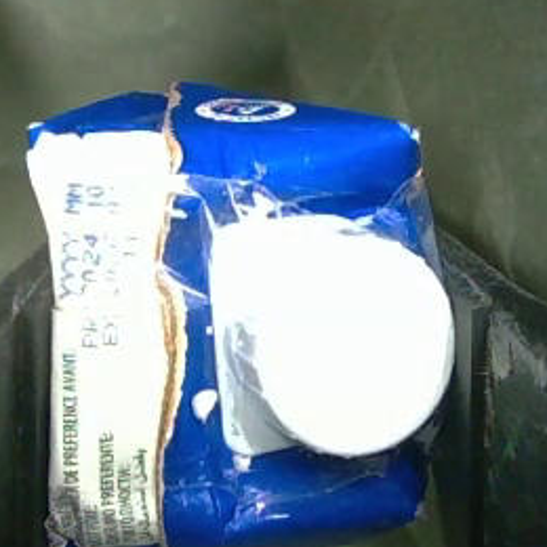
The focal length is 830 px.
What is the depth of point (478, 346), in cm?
9.8
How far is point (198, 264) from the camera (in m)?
0.108
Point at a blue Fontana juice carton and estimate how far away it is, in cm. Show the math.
Pixel: (255, 329)
Endpoints: (54, 343), (451, 323)
Size in pixels = sqrt((451 - 54)^2 + (343 - 323)^2) = 398 px
Real size ≈ 5.1 cm
Depth = focal length * real size / size in pixels = 830 * 5.1 / 398 = 10.6 cm
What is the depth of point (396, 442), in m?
0.101
